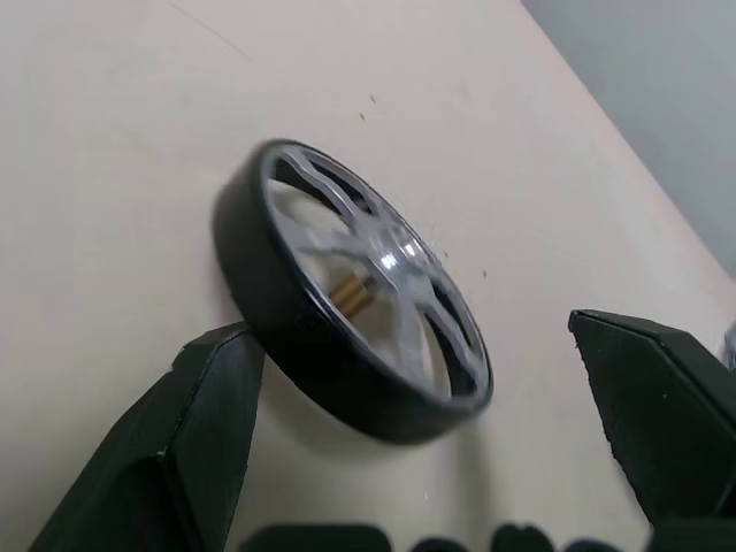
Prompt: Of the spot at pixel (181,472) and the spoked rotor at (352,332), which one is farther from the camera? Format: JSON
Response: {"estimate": "spoked rotor at (352,332)"}

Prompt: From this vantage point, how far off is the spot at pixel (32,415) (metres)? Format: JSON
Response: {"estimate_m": 0.070}

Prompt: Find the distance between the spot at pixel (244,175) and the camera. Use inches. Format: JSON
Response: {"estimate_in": 4.1}

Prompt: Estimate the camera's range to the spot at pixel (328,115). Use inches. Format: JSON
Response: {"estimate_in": 6.3}

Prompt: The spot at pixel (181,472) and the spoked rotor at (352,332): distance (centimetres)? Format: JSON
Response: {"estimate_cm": 3.5}

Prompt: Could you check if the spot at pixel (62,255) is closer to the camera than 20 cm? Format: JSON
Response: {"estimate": true}

